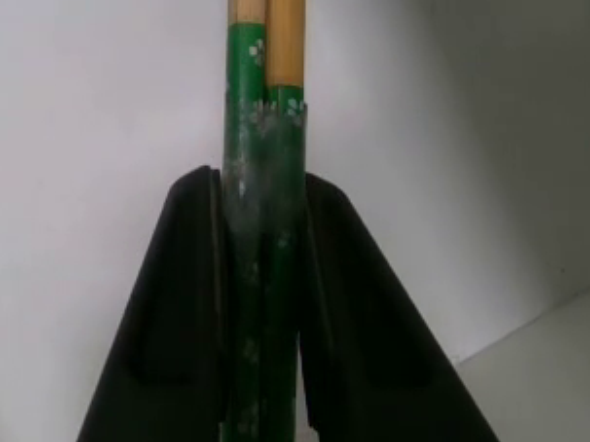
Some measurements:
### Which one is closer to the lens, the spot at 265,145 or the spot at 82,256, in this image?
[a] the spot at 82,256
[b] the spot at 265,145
[b] the spot at 265,145

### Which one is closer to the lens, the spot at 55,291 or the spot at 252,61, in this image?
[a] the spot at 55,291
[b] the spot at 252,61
[b] the spot at 252,61

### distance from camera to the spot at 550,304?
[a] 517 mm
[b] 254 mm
[b] 254 mm

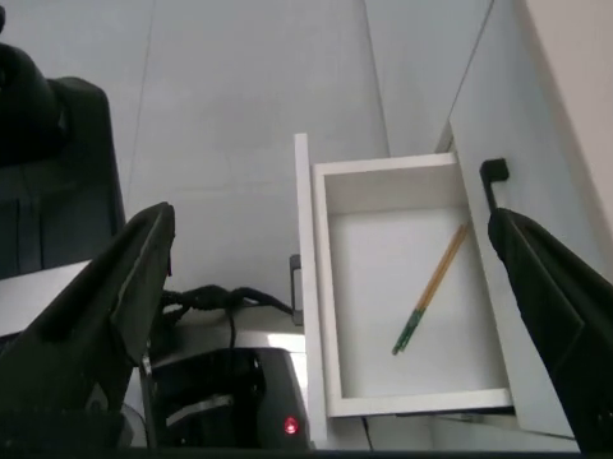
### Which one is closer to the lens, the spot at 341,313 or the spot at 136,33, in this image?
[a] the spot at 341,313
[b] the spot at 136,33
[a] the spot at 341,313

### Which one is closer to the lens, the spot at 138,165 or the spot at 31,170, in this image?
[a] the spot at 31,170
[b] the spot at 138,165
[a] the spot at 31,170

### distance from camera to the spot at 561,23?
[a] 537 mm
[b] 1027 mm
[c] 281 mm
[c] 281 mm

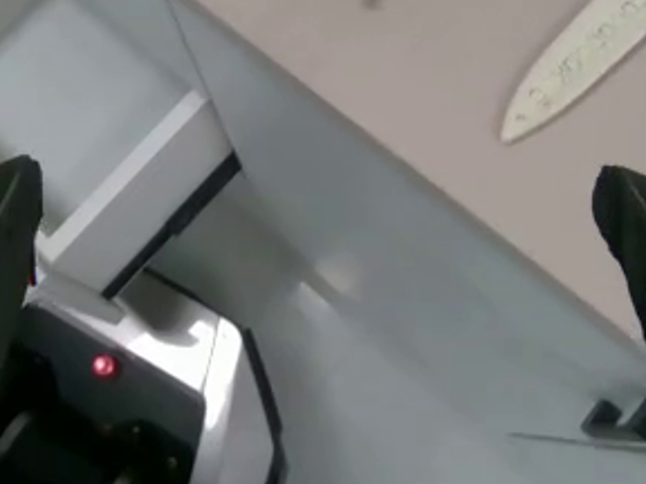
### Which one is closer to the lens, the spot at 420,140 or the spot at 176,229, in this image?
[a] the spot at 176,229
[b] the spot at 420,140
[b] the spot at 420,140

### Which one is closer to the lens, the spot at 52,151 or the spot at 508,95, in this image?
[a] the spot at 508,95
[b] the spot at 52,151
[a] the spot at 508,95

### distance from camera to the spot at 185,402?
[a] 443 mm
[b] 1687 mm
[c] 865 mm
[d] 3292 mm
[c] 865 mm

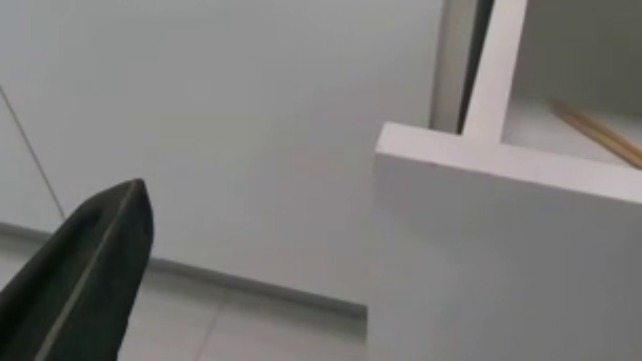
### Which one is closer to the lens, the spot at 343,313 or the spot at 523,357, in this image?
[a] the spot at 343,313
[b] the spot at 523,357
[b] the spot at 523,357

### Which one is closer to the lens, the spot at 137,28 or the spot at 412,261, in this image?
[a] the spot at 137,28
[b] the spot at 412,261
[b] the spot at 412,261

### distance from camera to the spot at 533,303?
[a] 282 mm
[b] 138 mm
[a] 282 mm

